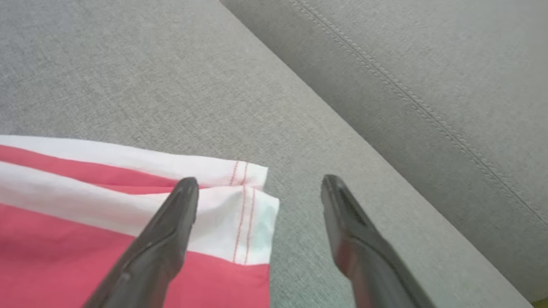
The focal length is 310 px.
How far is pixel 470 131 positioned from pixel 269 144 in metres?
0.243

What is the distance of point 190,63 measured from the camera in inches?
8.24

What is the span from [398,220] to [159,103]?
168mm

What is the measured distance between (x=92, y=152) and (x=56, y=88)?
0.165ft

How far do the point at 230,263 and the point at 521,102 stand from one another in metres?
0.370

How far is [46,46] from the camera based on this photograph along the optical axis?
0.176 metres

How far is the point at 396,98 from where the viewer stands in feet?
1.100

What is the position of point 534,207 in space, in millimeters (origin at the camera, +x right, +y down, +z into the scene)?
(259, 54, 312)

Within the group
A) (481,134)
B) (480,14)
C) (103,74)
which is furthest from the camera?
(480,14)

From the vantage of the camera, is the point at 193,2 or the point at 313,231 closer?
the point at 313,231

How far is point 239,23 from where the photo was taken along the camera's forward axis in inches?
10.41

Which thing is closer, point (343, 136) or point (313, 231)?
point (313, 231)

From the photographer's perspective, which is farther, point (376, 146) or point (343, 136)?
point (376, 146)

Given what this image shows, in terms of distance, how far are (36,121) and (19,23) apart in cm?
8.0

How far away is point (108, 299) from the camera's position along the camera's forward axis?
0.194 ft

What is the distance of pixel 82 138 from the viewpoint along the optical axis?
153mm

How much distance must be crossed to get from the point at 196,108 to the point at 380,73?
229mm

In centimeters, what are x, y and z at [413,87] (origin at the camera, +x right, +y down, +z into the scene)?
(14.6, -7.1, 33.3)

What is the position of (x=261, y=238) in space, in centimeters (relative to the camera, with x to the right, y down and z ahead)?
(-0.6, 4.2, 14.9)

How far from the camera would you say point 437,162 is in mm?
332

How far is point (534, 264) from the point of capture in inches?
12.72

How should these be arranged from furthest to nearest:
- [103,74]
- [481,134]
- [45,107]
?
[481,134]
[103,74]
[45,107]

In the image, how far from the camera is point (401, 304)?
0.208 feet
